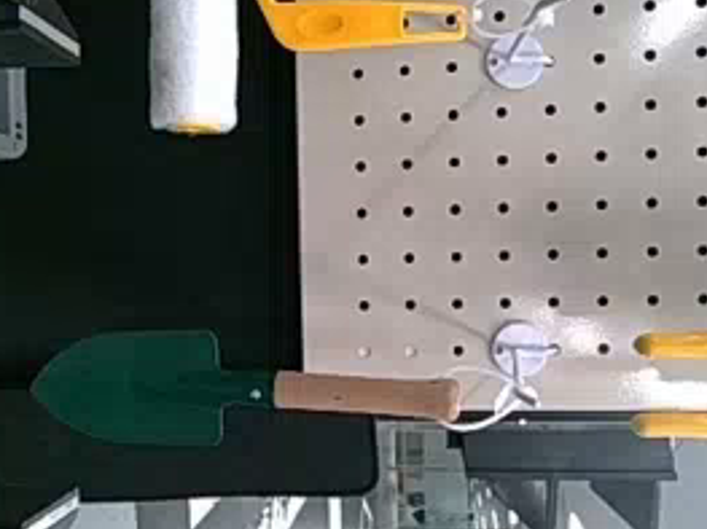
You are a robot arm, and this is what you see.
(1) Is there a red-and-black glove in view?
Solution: No
(2) Please report the distance between the lens and point (x=498, y=119).
Solution: Roughly 352 millimetres
(3) How far is the green trowel @ (x=235, y=390) from me, looking through this camera?
Solution: Roughly 285 millimetres
(4) Report the depth value at point (x=487, y=294).
Solution: Roughly 353 millimetres
